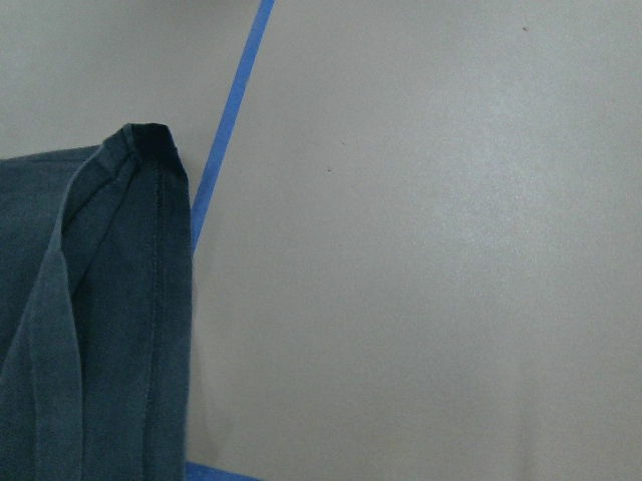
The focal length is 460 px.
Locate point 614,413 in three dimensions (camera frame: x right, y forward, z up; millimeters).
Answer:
(154, 244, -92)

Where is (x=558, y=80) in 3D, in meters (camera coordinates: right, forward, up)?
(0.159, 0.311, 0.107)

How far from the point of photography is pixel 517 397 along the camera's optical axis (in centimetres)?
24.8

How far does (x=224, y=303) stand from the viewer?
0.880 ft

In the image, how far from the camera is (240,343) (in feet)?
0.85

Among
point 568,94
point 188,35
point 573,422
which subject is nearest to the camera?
point 573,422

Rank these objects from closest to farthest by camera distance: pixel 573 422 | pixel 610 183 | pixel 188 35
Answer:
pixel 573 422 < pixel 610 183 < pixel 188 35

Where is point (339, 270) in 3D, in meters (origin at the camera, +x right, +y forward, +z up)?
(0.010, 0.274, -0.018)

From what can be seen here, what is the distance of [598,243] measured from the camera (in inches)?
10.80

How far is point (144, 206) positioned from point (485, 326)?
0.21 m

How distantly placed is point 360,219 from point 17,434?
212 millimetres

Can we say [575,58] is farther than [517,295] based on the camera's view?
Yes

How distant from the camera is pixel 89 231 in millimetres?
276

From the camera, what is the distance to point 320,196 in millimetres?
289

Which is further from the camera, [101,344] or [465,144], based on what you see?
[465,144]

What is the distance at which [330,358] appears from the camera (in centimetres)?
25.7

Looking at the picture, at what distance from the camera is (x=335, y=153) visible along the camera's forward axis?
11.77 inches

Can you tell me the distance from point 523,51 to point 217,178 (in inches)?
8.92

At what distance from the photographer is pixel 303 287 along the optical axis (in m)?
0.27

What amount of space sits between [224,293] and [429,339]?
12.0 centimetres

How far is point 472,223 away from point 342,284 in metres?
0.09

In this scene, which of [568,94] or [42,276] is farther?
[568,94]

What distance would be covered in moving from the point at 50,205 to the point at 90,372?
10.7 cm
